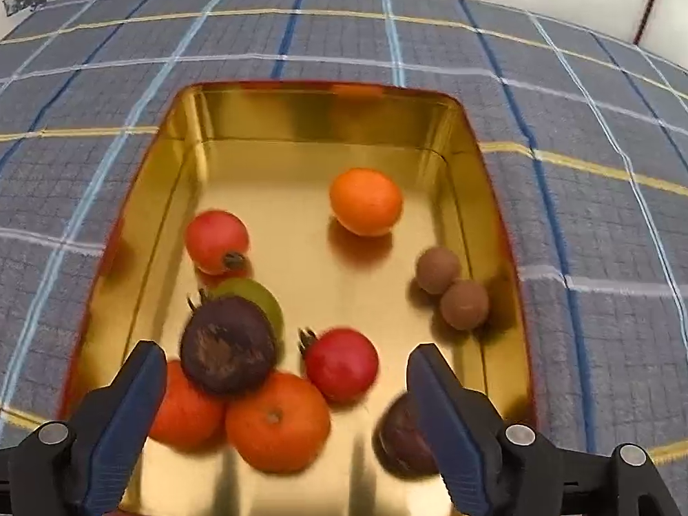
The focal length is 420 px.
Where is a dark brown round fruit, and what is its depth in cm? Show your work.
Position in the image: (227, 343)
Edge pixels: (228, 296), (228, 394)
Size in the image = 394 − 296 = 98 px
True size ≈ 3.6 cm
Distance = focal length × true size / size in the image = 420 × 3.6 / 98 = 15.4 cm
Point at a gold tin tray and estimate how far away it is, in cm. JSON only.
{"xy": [250, 150], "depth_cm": 27.8}
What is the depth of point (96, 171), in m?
0.278
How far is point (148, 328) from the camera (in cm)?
20.4
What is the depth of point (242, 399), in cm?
15.2
